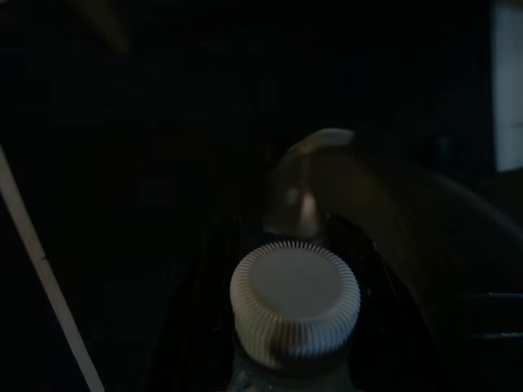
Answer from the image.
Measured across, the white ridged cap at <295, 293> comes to 2.8 cm.
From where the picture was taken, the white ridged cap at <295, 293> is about 6.9 cm away.
